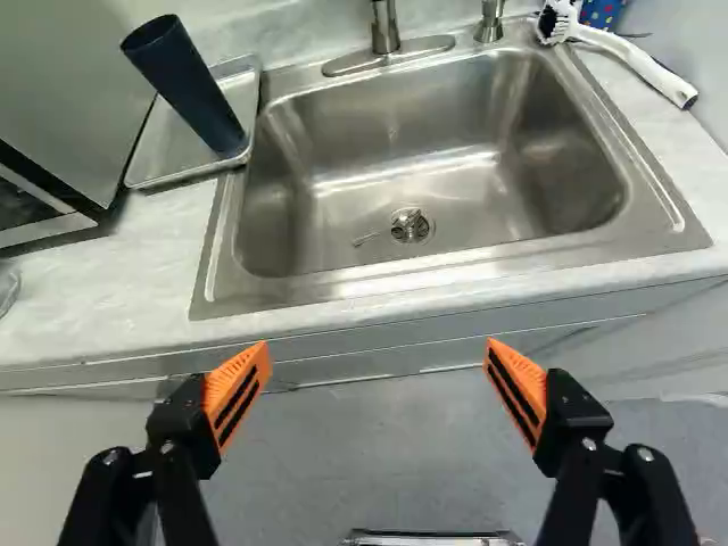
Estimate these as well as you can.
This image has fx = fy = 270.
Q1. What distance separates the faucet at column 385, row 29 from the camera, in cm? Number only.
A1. 46.9

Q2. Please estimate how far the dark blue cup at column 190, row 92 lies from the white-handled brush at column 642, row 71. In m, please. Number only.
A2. 0.677

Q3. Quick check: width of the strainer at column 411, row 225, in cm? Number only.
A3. 8.5

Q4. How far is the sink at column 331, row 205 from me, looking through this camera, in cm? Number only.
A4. 66.3

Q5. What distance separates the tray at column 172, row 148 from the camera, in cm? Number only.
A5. 51.5

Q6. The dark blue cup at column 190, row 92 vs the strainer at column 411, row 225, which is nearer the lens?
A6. dark blue cup

